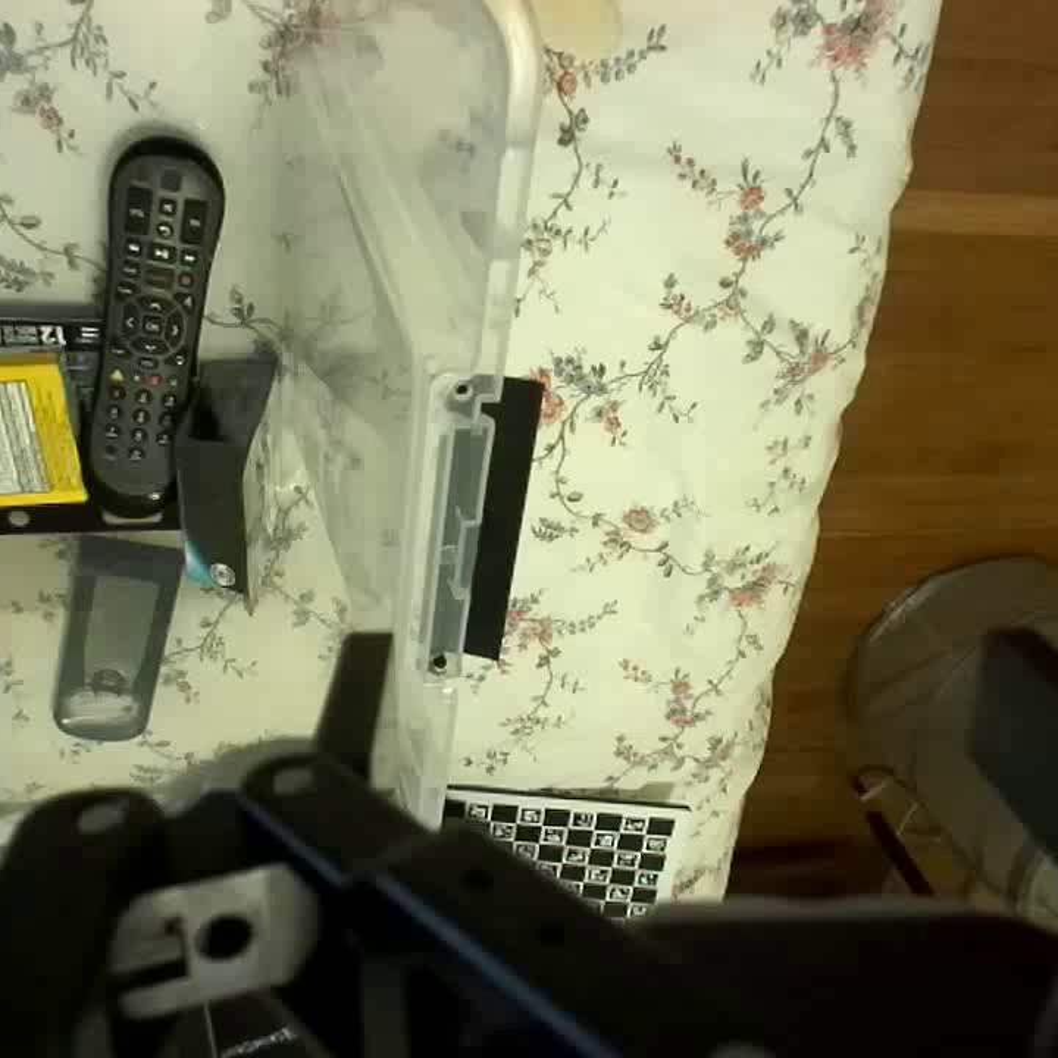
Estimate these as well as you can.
1. If the left and right halves of the photo were swapped, would the black remote end up in the left half?
No.
2. Suppose another picture is butted against this photo's left edge. Is the black remote nearer that shared border than the opposite edge?
Yes.
